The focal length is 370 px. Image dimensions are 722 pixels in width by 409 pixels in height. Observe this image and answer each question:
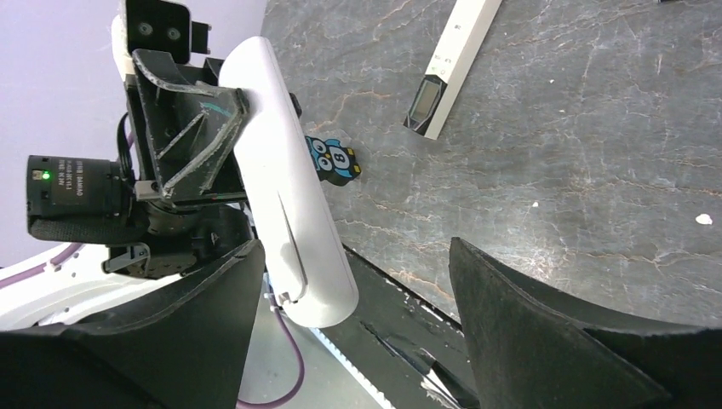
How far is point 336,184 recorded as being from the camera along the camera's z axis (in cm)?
42.3

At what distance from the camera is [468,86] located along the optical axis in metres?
0.336

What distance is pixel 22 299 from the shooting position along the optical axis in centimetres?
34.8

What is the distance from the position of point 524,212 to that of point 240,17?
588 millimetres

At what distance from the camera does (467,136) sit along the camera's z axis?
0.336m

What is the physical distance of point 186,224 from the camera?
1.047 feet

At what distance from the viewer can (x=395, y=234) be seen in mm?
393

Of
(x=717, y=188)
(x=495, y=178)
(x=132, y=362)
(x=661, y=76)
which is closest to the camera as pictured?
(x=132, y=362)

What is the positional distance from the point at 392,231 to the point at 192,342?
1.048 ft

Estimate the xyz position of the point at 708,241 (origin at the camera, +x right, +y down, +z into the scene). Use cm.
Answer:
(20.7, 2.2, 21.7)

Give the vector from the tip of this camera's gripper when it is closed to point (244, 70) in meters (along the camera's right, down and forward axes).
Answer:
(-0.054, -0.082, 0.026)

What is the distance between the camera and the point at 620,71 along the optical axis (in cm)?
25.2

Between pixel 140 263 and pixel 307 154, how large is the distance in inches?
9.69

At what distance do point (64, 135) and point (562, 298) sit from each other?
0.692m

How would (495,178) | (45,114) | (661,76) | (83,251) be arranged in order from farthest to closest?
(45,114) → (83,251) → (495,178) → (661,76)

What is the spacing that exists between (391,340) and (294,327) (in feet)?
0.595

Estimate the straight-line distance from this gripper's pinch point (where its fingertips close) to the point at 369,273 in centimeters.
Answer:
27.2

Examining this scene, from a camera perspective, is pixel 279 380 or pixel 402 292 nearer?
pixel 402 292

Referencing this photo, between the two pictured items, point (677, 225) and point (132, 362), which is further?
point (677, 225)

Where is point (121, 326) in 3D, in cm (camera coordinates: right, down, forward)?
(-4.2, 2.2, 6.5)

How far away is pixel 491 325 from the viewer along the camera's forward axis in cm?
10.1

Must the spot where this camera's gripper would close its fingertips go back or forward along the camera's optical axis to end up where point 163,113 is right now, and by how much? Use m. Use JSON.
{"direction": "forward", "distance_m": 0.071}

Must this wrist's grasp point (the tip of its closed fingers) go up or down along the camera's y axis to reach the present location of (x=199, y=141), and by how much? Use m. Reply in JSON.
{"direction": "up", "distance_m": 0.052}

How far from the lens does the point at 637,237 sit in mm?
241

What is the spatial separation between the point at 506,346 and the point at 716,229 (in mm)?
213

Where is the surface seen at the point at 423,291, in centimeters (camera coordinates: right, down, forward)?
(6.4, 8.6, 36.3)
